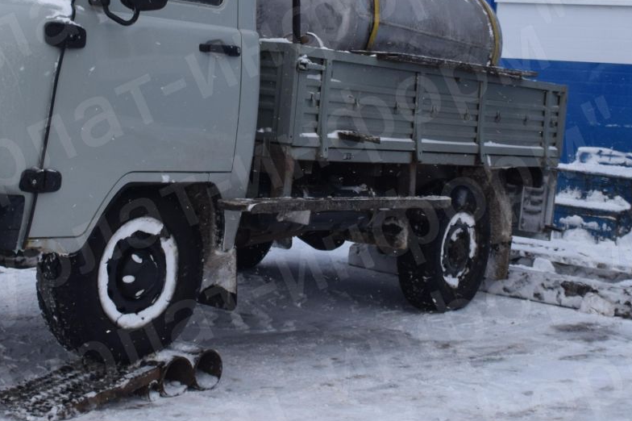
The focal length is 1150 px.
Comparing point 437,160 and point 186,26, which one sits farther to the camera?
point 437,160

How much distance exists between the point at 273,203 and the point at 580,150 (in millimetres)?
5253

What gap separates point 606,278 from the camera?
7.60 metres

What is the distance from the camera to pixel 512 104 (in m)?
7.03

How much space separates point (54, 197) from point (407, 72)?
7.63 feet

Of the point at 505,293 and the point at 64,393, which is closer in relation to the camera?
the point at 64,393

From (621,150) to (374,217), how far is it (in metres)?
4.38

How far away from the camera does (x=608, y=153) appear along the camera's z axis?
973cm

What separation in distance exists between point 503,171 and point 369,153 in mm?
1808

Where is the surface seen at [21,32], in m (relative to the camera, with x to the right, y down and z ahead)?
(-1.07, -0.65, 4.15)

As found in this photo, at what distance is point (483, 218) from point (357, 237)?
1086 millimetres

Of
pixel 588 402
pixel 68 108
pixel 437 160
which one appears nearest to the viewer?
pixel 68 108

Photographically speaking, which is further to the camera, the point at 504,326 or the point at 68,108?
the point at 504,326

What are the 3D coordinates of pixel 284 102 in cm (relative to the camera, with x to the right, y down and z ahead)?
(-14, -49, 523)

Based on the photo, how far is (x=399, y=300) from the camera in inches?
282

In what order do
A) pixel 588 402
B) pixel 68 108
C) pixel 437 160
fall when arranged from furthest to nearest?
1. pixel 437 160
2. pixel 588 402
3. pixel 68 108

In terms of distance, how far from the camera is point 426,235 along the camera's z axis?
659cm

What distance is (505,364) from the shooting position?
5643 mm

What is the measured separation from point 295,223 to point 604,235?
14.5 feet

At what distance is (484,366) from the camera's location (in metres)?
5.60

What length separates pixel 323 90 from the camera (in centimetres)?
533

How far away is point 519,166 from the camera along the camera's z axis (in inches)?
285

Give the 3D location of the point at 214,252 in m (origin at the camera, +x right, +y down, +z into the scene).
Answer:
(-0.44, 0.18, 5.03)
